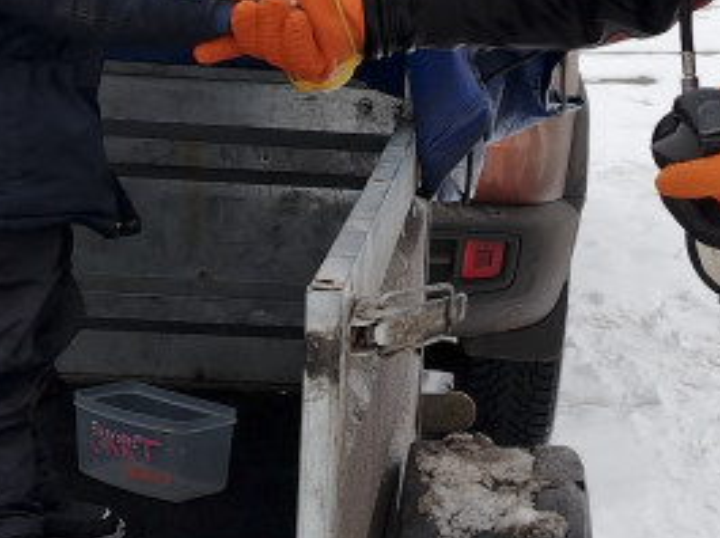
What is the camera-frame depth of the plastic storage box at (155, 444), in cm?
305.1
